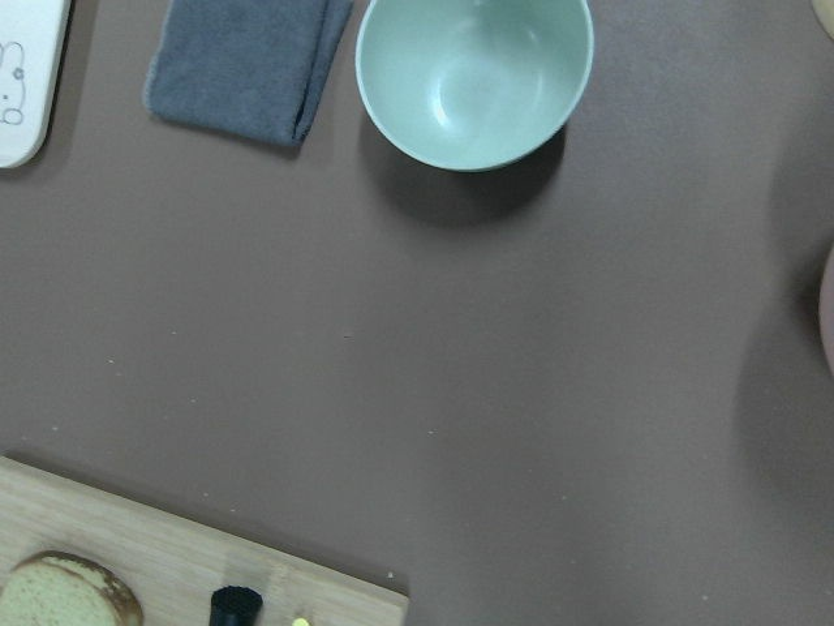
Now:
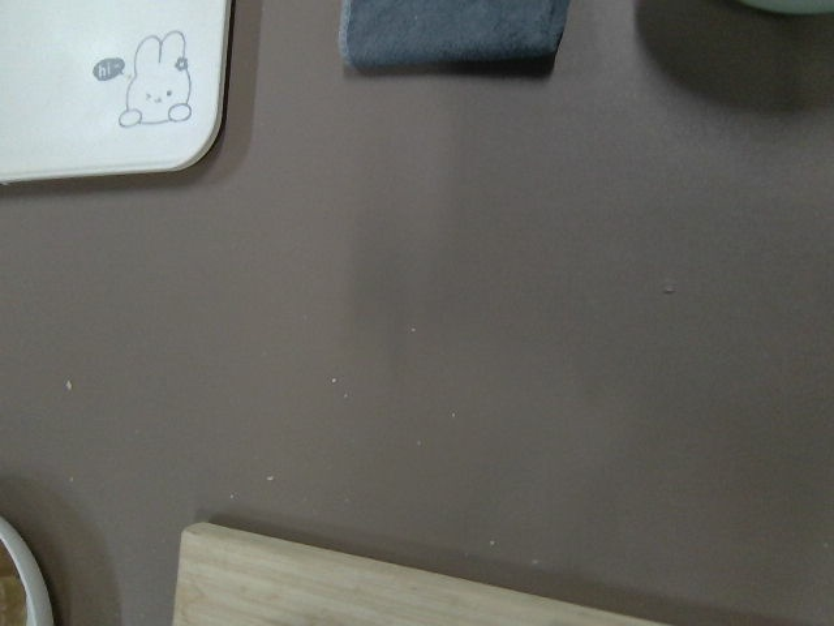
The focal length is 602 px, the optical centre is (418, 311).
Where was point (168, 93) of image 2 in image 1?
[5, 97]
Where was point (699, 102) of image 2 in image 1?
[389, 204]
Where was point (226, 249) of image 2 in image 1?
[39, 242]
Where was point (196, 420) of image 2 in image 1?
[1, 375]
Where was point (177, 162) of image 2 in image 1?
[9, 161]
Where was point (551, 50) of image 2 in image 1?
[295, 143]
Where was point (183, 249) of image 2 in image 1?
[4, 234]
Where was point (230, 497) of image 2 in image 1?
[22, 438]
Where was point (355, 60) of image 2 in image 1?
[155, 111]
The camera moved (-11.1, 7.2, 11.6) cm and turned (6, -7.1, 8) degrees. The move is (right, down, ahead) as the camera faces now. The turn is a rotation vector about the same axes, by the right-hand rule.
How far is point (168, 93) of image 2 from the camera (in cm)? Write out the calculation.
Same point in image 1: (5, 97)
Lens distortion: small
Without the rotation = (5, 97) rotated by (-6, 7.1, -8) degrees = (96, 226)
Parallax in y = 226 − 93 = 133 px
Pixels from centre = 226 − 311 = -85 px
Depth = (focal length × move down − pixels from centre × move ahead) / parallax = (602 × 7.2 − (-85) × 11.6) / 133 = (4334.4 − (-986)) / 133 = 5320.4 / 133 = 40.0 cm
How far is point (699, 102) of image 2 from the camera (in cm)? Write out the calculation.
Same point in image 1: (389, 204)
Lens distortion: small
Without the rotation = (389, 204) rotated by (-6, 7.1, -8) degrees = (453, 268)
Parallax in x = 453 − 699 = -246 px
Pixels from centre = 453 − 418 = 35 px
Depth = (focal length × move right − pixels from centre × move ahead) / parallax = (602 × (-11.1) − 35 × 11.6) / (-246) = (-6682.2 − 406) / (-246) = -7088.2 / (-246) = 28.8 cm
